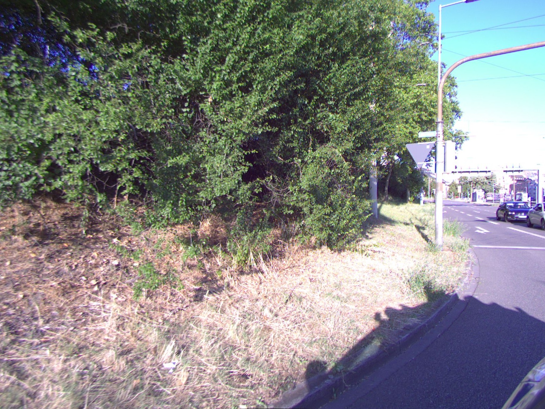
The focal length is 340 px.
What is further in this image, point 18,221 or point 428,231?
point 428,231

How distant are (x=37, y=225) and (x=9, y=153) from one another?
1.36m

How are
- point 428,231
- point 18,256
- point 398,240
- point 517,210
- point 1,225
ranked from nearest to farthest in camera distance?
1. point 18,256
2. point 1,225
3. point 398,240
4. point 428,231
5. point 517,210

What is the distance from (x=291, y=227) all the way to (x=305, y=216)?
53cm

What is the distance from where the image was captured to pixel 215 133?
441cm

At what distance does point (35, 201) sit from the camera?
4899 millimetres

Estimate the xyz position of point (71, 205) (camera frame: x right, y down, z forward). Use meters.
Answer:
(-3.07, 0.01, 5.17)

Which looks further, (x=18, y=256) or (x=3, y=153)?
(x=18, y=256)

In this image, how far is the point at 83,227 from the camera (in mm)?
4670

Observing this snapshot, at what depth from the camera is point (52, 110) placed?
9.96ft

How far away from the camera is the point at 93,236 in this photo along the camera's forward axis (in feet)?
15.2

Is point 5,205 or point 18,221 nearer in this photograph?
point 5,205

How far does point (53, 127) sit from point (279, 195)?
3934 millimetres

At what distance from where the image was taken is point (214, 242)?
5.57 meters

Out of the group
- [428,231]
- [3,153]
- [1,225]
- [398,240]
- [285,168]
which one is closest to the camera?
[3,153]

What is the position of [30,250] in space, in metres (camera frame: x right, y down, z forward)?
(-2.88, 0.53, 4.03)

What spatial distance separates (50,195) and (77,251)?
1.54 m

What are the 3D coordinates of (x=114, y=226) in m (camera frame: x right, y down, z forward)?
(-2.35, 0.31, 5.05)

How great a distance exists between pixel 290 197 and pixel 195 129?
226 cm

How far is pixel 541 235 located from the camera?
46.7 feet

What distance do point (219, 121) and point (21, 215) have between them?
9.94 feet

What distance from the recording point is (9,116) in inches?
131

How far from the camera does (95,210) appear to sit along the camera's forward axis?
5.14 meters
